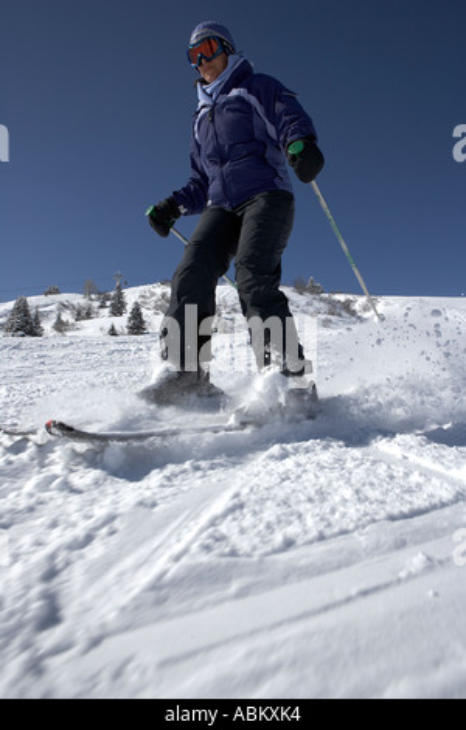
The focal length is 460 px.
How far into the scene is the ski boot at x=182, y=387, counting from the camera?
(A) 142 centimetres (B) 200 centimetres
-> B
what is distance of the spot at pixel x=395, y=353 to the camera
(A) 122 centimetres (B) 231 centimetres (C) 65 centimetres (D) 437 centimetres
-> B
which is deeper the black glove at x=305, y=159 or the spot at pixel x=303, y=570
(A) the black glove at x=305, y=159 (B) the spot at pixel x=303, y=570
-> A
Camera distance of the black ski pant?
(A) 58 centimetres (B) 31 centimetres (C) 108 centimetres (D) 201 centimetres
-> D
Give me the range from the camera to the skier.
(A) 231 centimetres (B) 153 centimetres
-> A
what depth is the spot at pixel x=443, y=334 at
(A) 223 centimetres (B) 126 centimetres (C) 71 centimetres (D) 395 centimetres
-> A
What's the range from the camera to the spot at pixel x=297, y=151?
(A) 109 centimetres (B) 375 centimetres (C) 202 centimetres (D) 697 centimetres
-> C
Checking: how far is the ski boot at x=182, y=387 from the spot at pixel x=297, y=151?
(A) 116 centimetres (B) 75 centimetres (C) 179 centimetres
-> A
